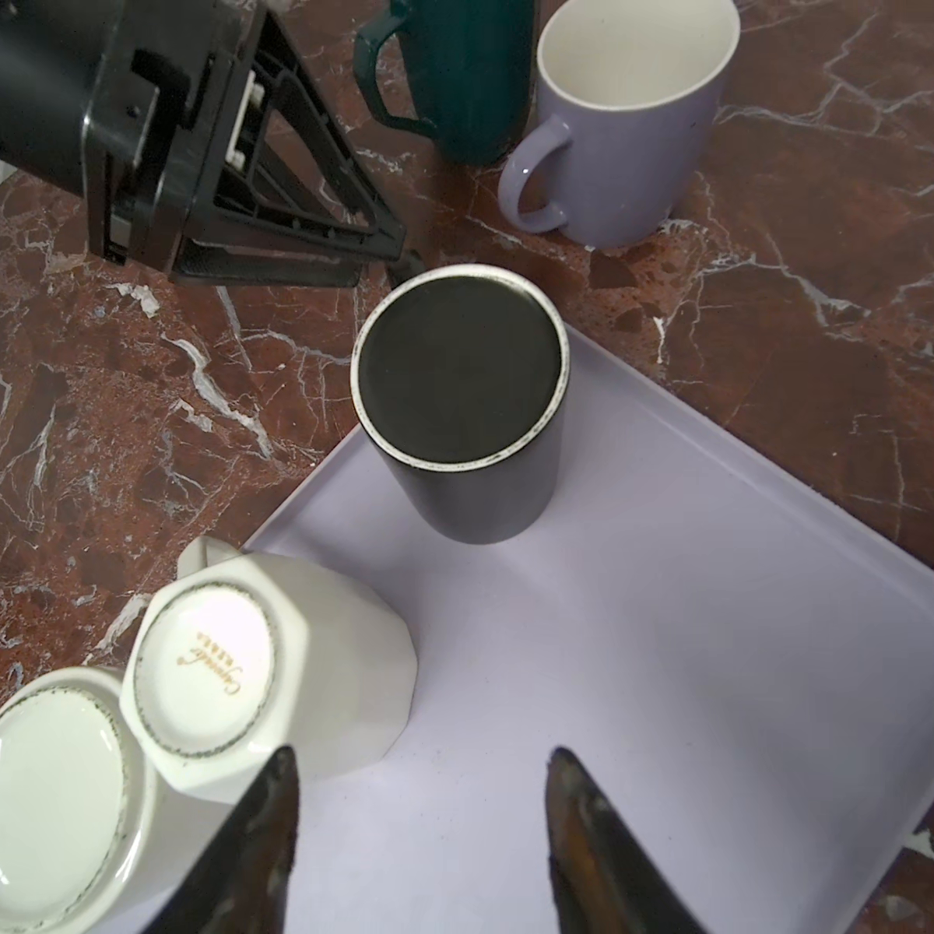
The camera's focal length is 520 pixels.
Cutting a strip off one side of this photo to lose the lilac mug at (633,60) but keep the black mug at (462,342), which side should I cut, left or right?
Answer: right
If the lilac mug at (633,60) slides right in the image, does the sideways gap between it and the dark teal mug at (462,40) get smaller?
Answer: no
